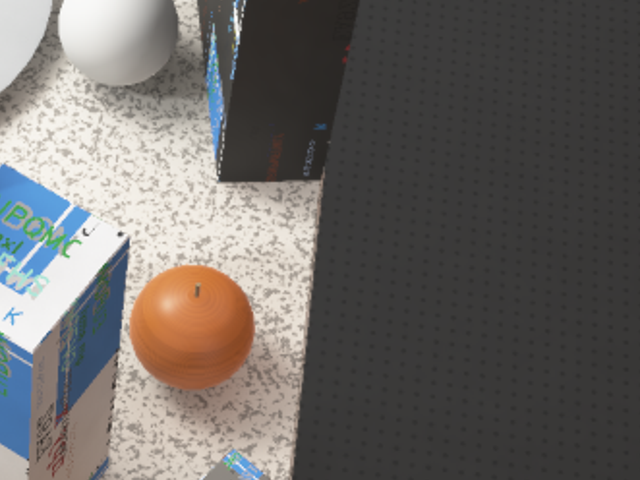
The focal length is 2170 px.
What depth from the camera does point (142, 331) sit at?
3.533 ft

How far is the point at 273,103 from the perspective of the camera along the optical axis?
113.4 cm

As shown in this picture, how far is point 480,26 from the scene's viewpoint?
7.898ft

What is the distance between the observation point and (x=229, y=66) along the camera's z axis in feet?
3.698

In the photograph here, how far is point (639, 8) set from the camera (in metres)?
2.451
